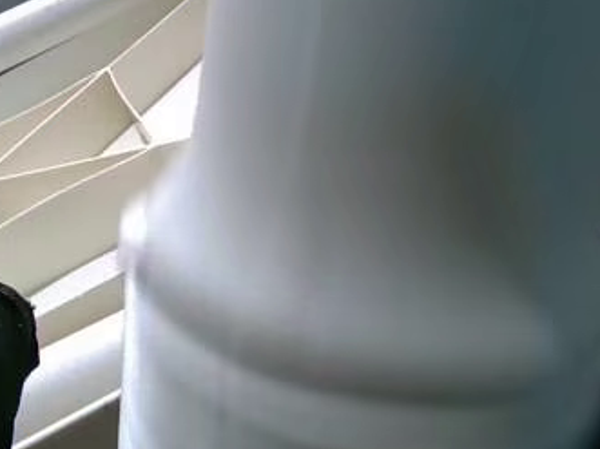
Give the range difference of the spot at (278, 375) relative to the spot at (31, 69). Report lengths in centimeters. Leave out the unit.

-32.3

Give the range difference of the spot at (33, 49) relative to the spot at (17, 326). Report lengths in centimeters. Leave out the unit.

29.6

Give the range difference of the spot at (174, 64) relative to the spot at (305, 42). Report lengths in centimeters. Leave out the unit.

30.6

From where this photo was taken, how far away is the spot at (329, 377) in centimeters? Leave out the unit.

6.3

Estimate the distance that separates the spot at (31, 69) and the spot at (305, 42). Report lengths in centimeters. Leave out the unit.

35.7

